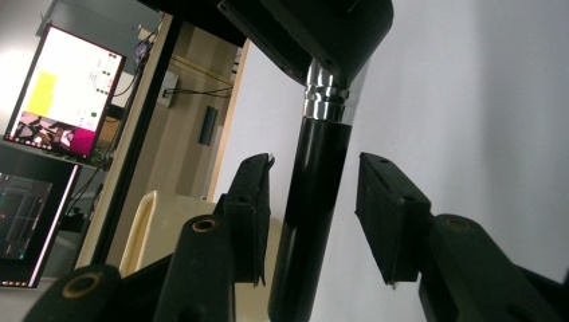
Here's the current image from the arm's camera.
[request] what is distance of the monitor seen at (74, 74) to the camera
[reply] about 147.4 cm
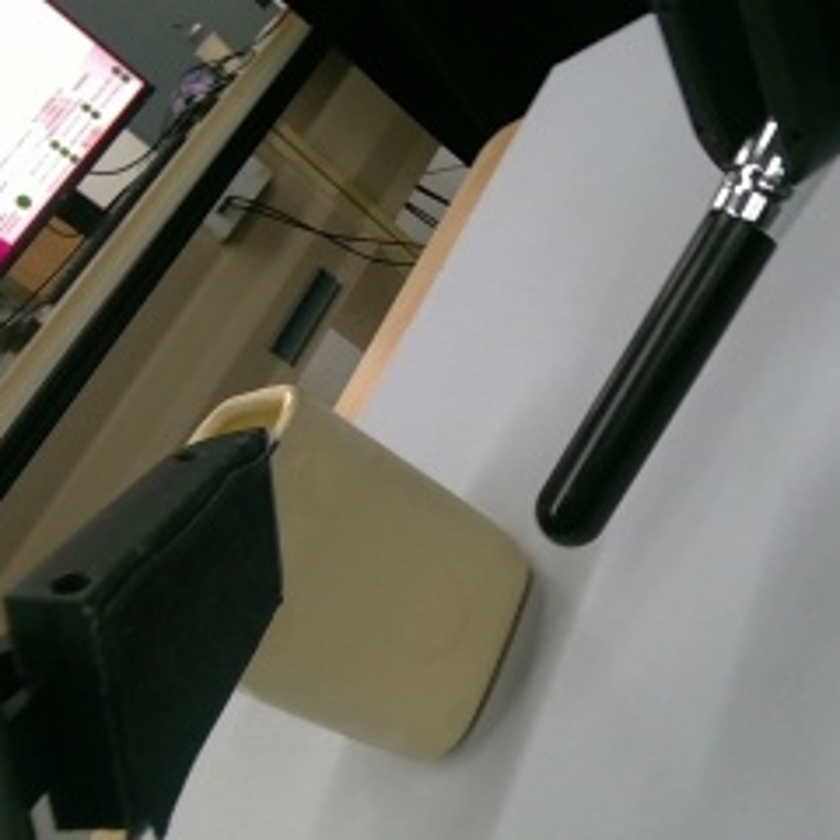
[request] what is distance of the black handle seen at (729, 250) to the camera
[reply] about 15.5 cm
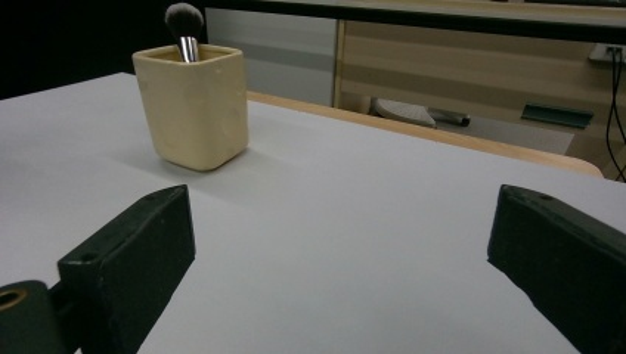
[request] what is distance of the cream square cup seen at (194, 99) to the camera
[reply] about 28.1 cm
